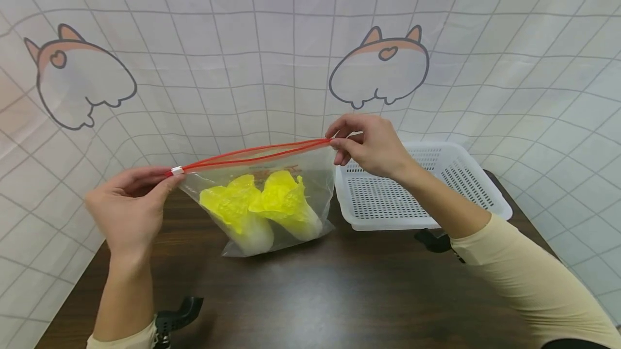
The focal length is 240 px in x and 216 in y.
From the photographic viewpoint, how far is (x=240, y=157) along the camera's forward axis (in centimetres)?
37.4

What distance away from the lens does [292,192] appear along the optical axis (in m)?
0.405

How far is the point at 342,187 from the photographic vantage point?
53.6cm

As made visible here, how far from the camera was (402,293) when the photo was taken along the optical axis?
459 millimetres

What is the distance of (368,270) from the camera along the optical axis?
48.9 cm

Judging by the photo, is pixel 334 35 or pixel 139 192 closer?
pixel 139 192

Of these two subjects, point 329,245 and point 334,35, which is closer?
point 334,35

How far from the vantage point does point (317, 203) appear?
1.726ft

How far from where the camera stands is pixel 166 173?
342 mm

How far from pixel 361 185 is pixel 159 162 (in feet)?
1.842

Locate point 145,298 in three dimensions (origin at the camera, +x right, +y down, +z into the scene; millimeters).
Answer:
(-211, 176, 308)

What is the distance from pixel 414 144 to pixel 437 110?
0.377 feet

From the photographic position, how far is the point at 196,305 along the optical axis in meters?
0.344

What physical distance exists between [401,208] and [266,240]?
28.7 centimetres

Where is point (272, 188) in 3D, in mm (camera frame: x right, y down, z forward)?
(-72, 27, 447)

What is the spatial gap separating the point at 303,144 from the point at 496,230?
0.926ft

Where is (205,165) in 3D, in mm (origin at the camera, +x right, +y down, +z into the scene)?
(-154, -16, 352)

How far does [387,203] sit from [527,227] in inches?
14.31

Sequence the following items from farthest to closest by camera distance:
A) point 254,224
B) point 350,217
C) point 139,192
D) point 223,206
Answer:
point 350,217, point 254,224, point 223,206, point 139,192

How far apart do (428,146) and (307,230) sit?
0.430m

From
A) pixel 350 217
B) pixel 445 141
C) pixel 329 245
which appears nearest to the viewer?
pixel 350 217

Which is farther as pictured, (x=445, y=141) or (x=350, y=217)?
(x=445, y=141)

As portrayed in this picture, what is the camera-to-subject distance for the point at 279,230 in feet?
1.665
